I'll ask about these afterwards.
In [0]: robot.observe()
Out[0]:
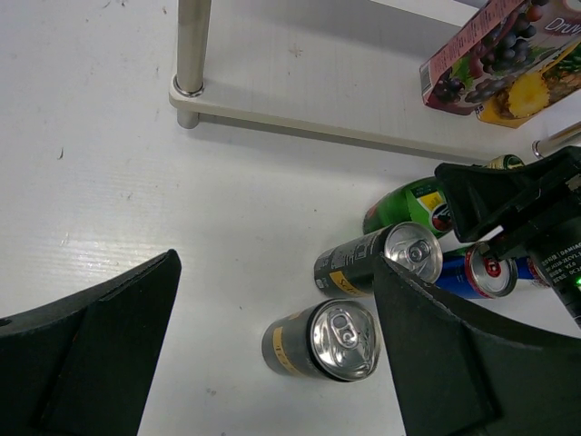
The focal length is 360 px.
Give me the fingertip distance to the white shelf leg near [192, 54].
9.1 in
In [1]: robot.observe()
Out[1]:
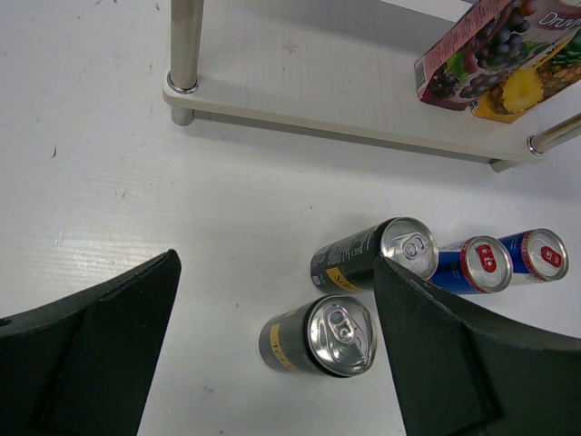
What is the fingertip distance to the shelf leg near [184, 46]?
9.1 in
